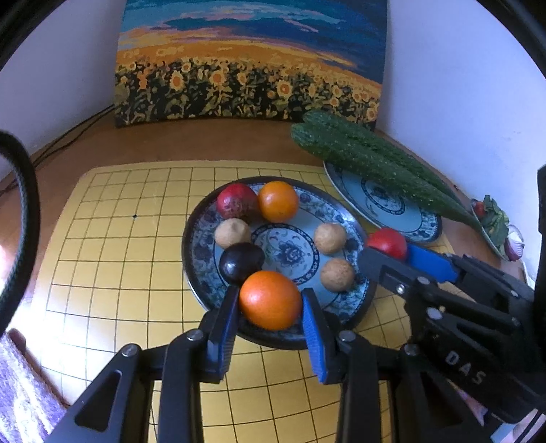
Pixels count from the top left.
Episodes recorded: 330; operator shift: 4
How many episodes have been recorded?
330 episodes have been recorded.

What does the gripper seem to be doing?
It seems to be picking up or placing an orange fruit at the plate.

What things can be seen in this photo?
There are blue-patterned plates with round fruits and walnut-like items, long green cucumber-like vegetables, a painting of sunflowers, a yellow gridded mat and a black gripper.

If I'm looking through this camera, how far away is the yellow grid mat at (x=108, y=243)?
12.9 centimetres

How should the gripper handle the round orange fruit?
It should hold it gently but firmly from both sides so that it doesn't get squashed or slip away.

